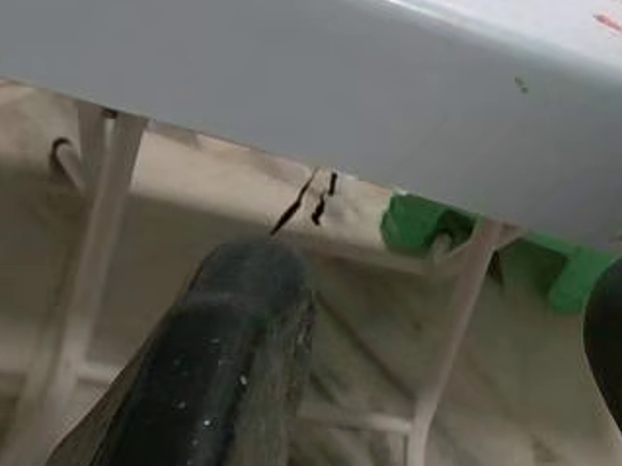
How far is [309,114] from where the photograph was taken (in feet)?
0.491

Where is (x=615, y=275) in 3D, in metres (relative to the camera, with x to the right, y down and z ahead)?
(0.039, 0.006, 0.099)

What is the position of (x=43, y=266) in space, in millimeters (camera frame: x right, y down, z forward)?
(-310, 38, 966)

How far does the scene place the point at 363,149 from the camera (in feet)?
0.507

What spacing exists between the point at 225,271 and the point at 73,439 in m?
0.026

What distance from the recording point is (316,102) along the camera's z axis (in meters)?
0.148

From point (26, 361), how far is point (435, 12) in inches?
33.52

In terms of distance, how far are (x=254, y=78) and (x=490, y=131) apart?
0.047 m

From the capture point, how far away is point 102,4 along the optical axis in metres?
0.137

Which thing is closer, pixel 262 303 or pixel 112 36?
pixel 262 303

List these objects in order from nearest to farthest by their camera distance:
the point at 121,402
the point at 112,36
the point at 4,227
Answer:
the point at 121,402, the point at 112,36, the point at 4,227

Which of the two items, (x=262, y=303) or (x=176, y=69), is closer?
(x=262, y=303)

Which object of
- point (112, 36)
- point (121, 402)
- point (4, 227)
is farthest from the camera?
point (4, 227)

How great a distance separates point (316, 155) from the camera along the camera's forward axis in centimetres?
15.5

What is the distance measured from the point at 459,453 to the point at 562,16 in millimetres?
871

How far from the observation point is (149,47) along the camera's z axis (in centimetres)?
14.2

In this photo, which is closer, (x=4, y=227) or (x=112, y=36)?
(x=112, y=36)

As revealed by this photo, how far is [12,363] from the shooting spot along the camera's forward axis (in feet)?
2.947

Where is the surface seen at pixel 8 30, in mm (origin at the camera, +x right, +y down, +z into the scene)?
(-51, -35, 140)

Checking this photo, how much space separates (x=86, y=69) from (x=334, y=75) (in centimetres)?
4.4

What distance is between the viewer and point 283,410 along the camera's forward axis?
0.278 ft

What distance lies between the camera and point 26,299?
0.939 metres

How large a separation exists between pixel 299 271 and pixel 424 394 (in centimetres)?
71.0
